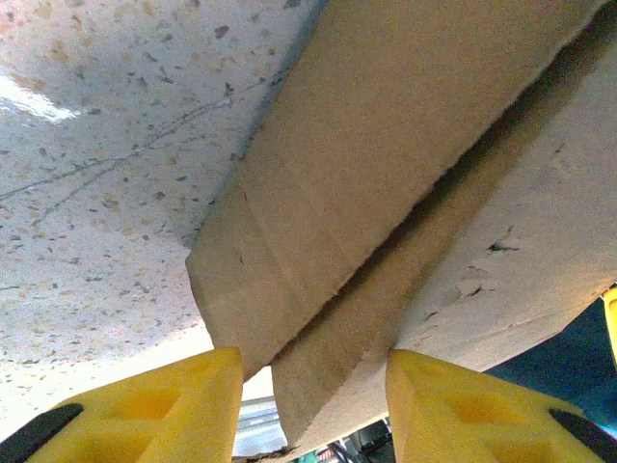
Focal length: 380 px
The distance from the camera to the spot at pixel [178, 395] is 2.7 inches.
Relative to the camera, the spot at pixel [396, 207] sits at a depth of 2.8 inches.
Taking depth into account, the spot at pixel [435, 206] and the spot at pixel [345, 86] are 1.3 inches apart.
The distance separating the spot at pixel [171, 267] and the spot at pixel [178, 395] is roughly 3.4 inches.
The spot at pixel [435, 206] sits 2.7 inches from the camera.
Seen from the camera, of the spot at pixel [171, 267] and the spot at pixel [142, 42] the further one is the spot at pixel [171, 267].
